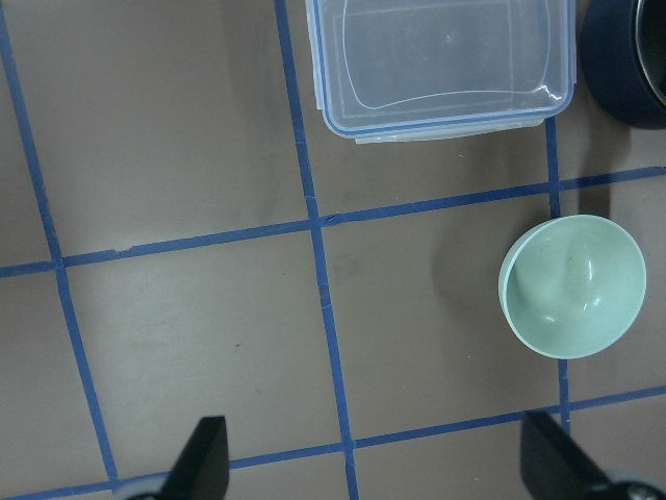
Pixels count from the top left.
the point at <586, 282> camera range	480 millimetres
the point at <507, 282> depth from viewpoint	479 millimetres
the point at <394, 175> depth from viewpoint	460 millimetres
the point at <620, 263> depth	451 millimetres
direct distance the point at <394, 175>–the point at <171, 20>	241 millimetres
depth at the point at <171, 20>	421 millimetres
spatial distance the point at <643, 278> to the point at <507, 282>	117 millimetres
depth reading for the point at <643, 278>	436 millimetres
